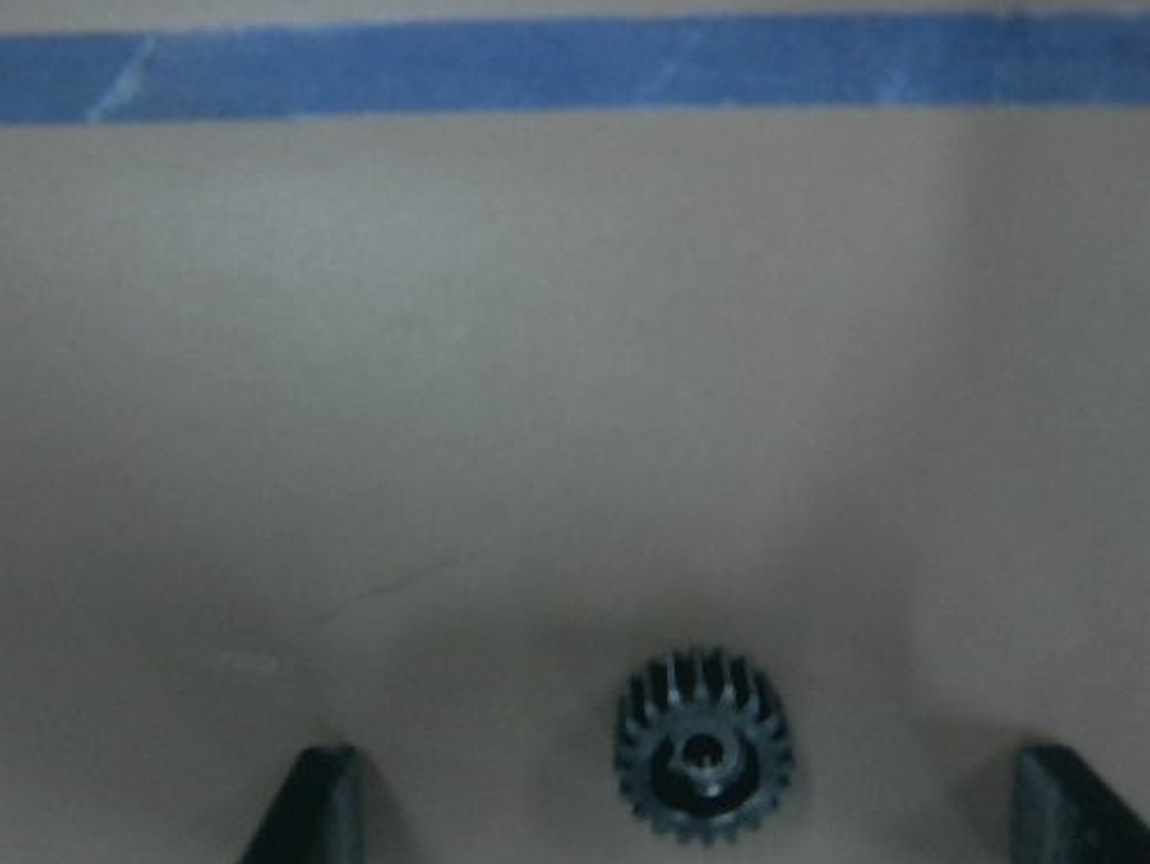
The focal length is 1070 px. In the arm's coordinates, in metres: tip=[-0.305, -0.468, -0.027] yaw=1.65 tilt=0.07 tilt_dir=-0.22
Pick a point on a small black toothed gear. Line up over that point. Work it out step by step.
Small black toothed gear: pixel (705, 751)
Where the gripper would land: (678, 764)
Error right in the image ≈ 0.003 m
Error up in the image ≈ 0.015 m
Image right, in the arm's axes = (cos(yaw), sin(yaw)) = (cos(1.65), sin(1.65)) = (-0.079, 0.997)
Image up, in the arm's axes = (-sin(yaw), cos(yaw)) = (-0.997, -0.079)
Move = error right × image right + error up × image up = 0.003 × (-0.079, 0.997) + 0.015 × (-0.997, -0.079) = (-0.015, 0.002) m
Goal = tip + move = (-0.305, -0.468) + (-0.015, 0.002) = (-0.320, -0.466) m
Length of the move = √((-0.015)² + 0.002²) = 0.015 m
Lined up before moving (within 0.02 m)? 0.015 < 0.02, so yes
